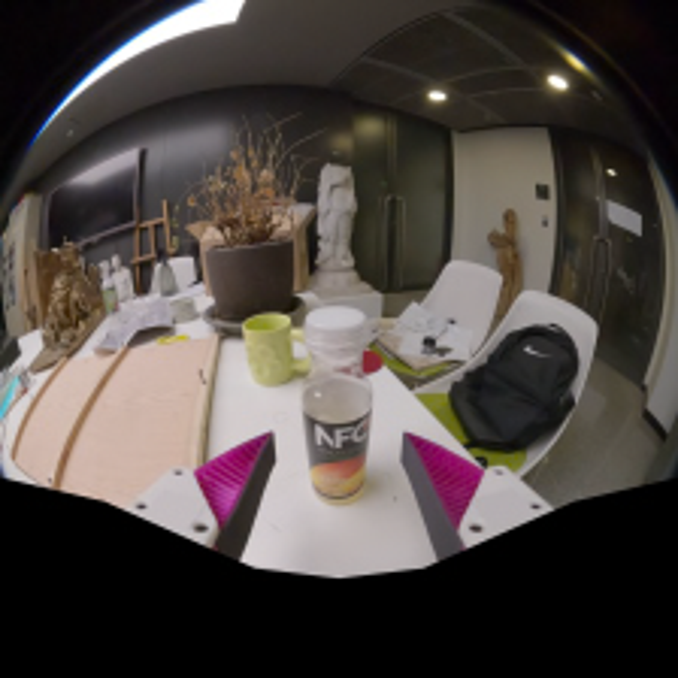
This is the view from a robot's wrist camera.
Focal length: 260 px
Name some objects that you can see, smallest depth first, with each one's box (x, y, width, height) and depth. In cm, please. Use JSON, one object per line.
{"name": "white lidded jar", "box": [303, 306, 69, 199], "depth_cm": 17.9}
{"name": "green mug", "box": [242, 315, 70, 72], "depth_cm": 38.1}
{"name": "dark plant pot", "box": [206, 239, 88, 82], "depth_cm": 54.3}
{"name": "black backpack", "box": [448, 324, 130, 127], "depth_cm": 59.8}
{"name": "white chair", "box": [421, 260, 81, 94], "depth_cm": 118.5}
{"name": "white chair", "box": [148, 257, 49, 37], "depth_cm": 166.6}
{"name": "white stone statue", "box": [309, 163, 63, 134], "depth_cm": 212.0}
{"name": "brown wooden sculpture", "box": [487, 209, 37, 109], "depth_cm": 259.3}

